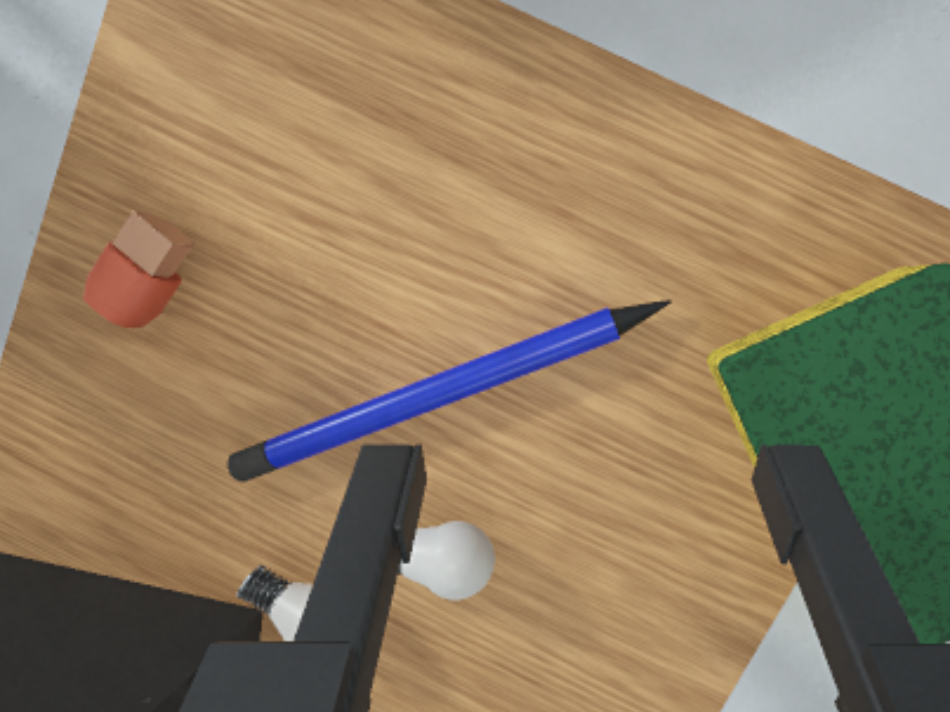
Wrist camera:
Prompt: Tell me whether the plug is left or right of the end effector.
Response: Left

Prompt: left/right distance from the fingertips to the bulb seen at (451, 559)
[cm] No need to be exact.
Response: 4cm left

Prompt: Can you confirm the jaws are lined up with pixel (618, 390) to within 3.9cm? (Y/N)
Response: Y

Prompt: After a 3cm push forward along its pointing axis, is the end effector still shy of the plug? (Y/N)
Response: Y

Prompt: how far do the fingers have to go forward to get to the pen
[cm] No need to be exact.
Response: About 4cm

